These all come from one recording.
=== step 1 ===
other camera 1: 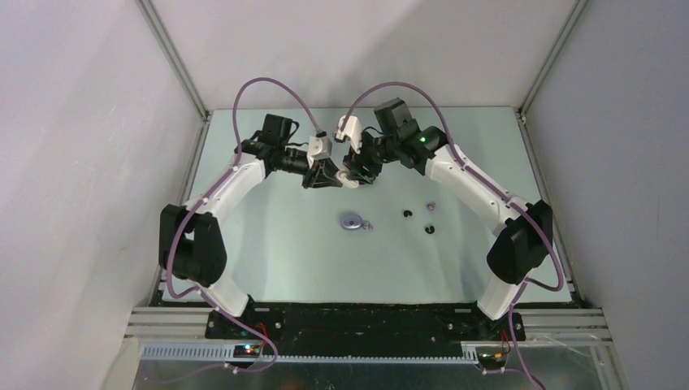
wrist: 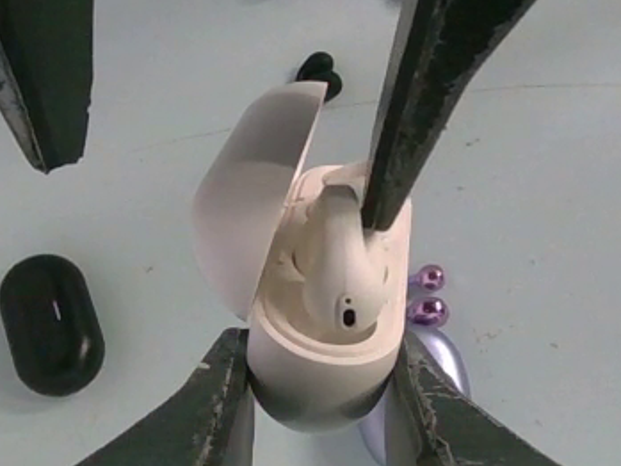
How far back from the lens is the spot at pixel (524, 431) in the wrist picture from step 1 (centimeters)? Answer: 33cm
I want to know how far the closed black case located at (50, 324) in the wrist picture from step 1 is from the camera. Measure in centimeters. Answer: 34cm
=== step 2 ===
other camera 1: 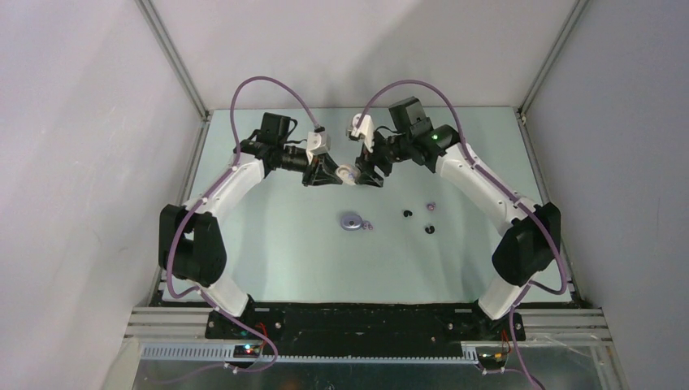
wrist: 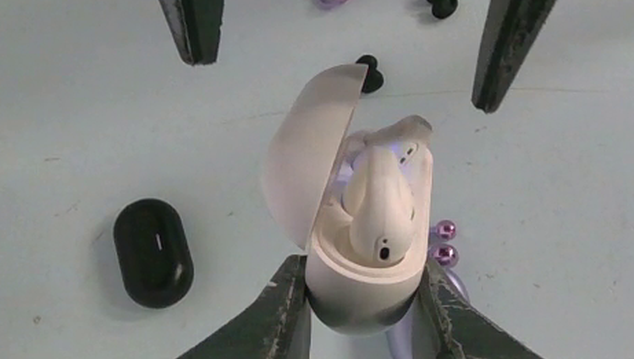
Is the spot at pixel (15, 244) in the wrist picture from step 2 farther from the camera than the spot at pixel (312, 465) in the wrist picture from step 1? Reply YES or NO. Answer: YES
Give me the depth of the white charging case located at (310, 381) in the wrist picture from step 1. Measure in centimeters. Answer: 12cm
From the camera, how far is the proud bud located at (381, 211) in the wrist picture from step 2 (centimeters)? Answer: 12cm
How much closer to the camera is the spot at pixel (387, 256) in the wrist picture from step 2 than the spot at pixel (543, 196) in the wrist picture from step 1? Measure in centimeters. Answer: 25cm
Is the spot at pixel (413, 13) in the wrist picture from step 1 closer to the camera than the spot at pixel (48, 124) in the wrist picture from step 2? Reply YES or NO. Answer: YES
